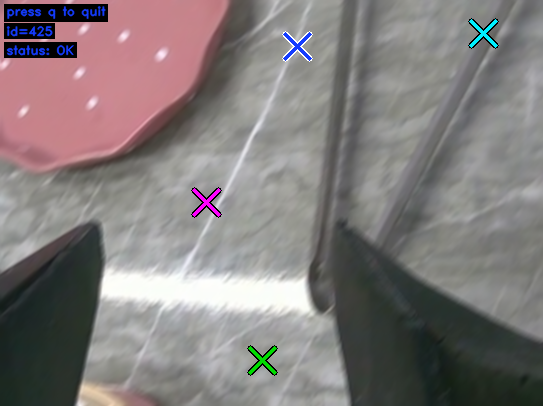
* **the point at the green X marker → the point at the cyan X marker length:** 0.18 m
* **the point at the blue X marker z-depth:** 0.33 m
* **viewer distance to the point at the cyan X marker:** 0.28 m
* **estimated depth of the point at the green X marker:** 0.29 m
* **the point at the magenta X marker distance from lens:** 0.32 m
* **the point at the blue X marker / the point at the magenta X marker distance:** 0.10 m
